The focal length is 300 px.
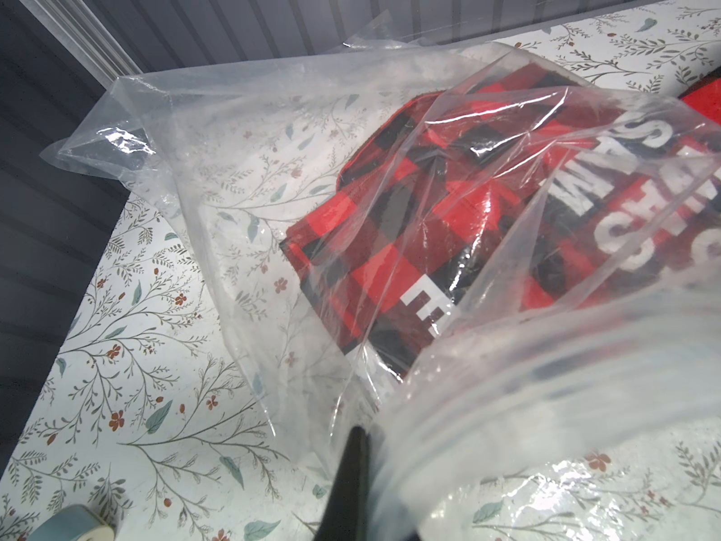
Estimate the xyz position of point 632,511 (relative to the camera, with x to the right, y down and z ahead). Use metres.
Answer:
(0.174, 0.144, 0.191)

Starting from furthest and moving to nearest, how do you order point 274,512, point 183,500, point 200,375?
1. point 200,375
2. point 183,500
3. point 274,512

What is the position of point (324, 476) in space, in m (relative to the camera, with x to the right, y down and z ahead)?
(-0.029, 0.154, 0.244)

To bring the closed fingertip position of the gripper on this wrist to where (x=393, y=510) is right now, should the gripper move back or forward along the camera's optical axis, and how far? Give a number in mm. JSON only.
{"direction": "back", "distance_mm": 33}

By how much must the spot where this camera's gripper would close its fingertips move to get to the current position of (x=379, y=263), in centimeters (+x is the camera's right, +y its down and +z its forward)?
(1.2, -5.4, 10.9)

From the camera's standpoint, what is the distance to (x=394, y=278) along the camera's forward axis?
0.197 m

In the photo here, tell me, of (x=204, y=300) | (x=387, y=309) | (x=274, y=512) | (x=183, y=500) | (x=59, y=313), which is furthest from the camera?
(x=59, y=313)

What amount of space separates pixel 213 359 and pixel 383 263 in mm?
223

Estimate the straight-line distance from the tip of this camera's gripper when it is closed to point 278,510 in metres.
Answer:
0.210

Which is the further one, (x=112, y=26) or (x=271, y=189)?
(x=112, y=26)

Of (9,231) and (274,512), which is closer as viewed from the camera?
(274,512)

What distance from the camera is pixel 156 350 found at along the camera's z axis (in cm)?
34.0

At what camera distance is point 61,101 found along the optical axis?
439mm

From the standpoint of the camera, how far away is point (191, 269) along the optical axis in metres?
0.377

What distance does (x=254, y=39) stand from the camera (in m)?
0.464

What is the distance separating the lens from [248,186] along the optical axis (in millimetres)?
374

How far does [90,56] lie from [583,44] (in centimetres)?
70.0

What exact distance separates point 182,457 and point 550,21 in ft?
2.164

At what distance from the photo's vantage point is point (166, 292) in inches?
14.67

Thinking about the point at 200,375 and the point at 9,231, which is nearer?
the point at 200,375

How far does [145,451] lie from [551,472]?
0.350 meters

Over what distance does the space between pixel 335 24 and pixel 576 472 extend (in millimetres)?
549

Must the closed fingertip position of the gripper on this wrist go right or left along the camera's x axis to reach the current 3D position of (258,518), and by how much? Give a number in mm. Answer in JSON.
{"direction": "left", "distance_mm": 84}

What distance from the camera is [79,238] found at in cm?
45.2

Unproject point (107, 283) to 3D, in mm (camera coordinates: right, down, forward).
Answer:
(-334, 15, 403)

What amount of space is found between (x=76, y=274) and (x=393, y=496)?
0.565 meters

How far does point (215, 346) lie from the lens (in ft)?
1.064
